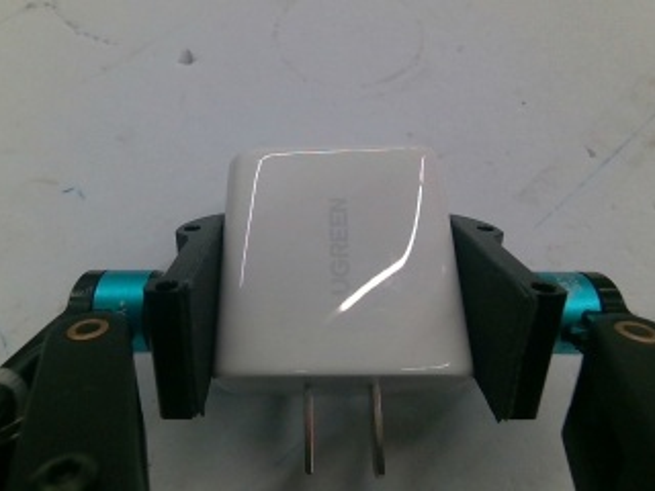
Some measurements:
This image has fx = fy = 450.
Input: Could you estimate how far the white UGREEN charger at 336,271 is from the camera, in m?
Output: approx. 0.083 meters
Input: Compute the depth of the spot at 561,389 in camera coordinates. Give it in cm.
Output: approx. 9.7 centimeters
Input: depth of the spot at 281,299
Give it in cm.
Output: approx. 8.1 centimeters
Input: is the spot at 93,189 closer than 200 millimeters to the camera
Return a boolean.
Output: true
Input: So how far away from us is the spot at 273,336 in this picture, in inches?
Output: approx. 3.1 inches
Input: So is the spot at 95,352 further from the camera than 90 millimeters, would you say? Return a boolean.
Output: false
